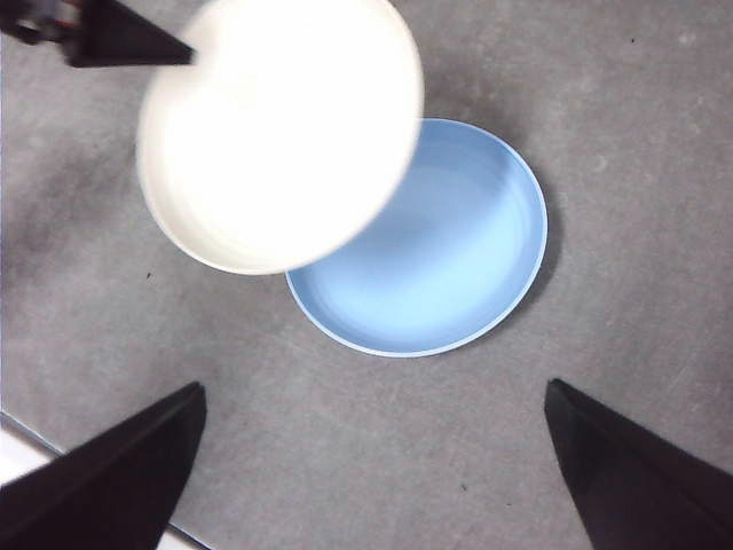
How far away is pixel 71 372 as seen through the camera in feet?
1.419

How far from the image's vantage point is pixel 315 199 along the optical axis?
1.077 ft

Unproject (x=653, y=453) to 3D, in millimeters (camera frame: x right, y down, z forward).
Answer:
(46, 30, 87)

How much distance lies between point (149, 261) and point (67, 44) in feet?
0.660

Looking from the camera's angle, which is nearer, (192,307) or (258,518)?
(258,518)

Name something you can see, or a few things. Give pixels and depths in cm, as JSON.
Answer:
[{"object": "desk", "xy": [641, 172], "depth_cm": 39.0}, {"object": "white plate", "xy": [281, 127], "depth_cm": 33.7}]

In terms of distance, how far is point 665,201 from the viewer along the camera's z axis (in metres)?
0.377

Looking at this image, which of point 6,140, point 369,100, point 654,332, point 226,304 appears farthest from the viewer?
point 6,140

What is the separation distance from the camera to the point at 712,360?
12.88 inches

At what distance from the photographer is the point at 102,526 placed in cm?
8.4

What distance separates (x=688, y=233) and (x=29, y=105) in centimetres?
68.0

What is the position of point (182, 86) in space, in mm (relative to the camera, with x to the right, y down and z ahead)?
(-130, -126, 350)

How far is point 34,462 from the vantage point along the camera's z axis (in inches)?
15.97

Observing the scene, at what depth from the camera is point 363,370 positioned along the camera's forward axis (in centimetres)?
37.7

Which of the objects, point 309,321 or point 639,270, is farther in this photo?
point 309,321

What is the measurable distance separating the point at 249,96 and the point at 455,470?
279 millimetres

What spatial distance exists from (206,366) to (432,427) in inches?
7.22

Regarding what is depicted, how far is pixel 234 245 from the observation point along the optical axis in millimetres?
337
